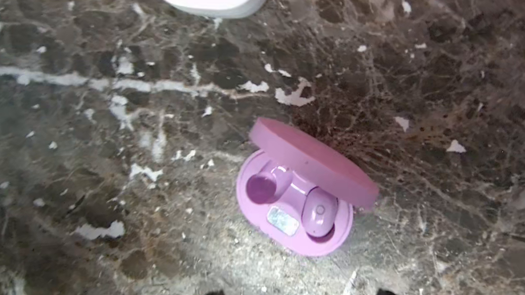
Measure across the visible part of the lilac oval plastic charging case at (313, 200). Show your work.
Actual size ~ 5.8 cm
Edges: (246, 160), (352, 224)
Apparent size = sqrt((352 - 246)**2 + (224 - 160)**2) = 124 px
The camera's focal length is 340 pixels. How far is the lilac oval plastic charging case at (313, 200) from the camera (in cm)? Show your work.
Distance from the camera = focal length * actual size / apparent size = 340 * 5.8 / 124 = 15.9 cm
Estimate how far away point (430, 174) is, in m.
0.17
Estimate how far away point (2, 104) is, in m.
0.21
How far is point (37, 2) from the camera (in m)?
0.20
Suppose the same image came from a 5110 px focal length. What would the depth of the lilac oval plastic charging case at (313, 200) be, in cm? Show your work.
Distance from the camera = focal length * actual size / apparent size = 5110 * 5.8 / 124 = 239.0 cm
